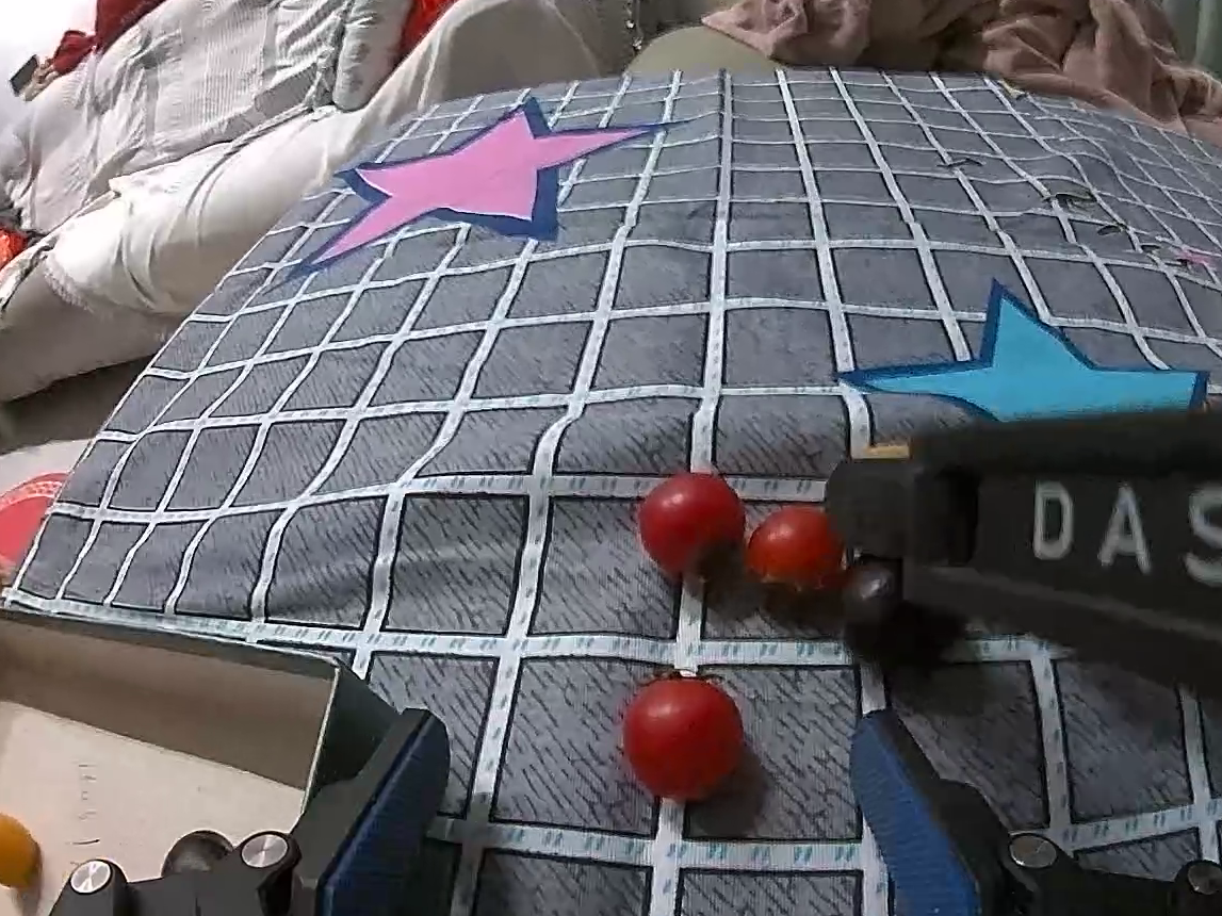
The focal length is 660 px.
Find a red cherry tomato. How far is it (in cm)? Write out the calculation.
Pixel: (680, 721)
Endpoints: (622, 738), (742, 738)
Apparent size = 742 - 622 = 120 px
Actual size ≈ 2.1 cm
Distance = focal length × actual size / apparent size = 660 × 2.1 / 120 = 11.6 cm
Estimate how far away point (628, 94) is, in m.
0.380
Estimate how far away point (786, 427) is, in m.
0.161
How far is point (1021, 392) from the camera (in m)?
0.164
